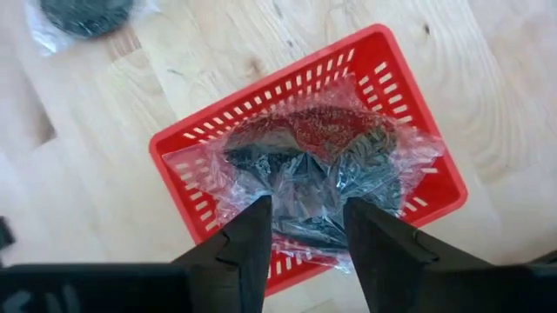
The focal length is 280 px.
To tow the dark disc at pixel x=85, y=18 toward the nearer side edge of the picture, do you pull it left?
=> yes
Moving sideways at a steady speed, the dark disc would exit the picture quickest by heading which way, right or left?
=> left
The red plastic basket at pixel x=366, y=55 would end up on which side, right or left, if the picture were turned through 180°?
=> left
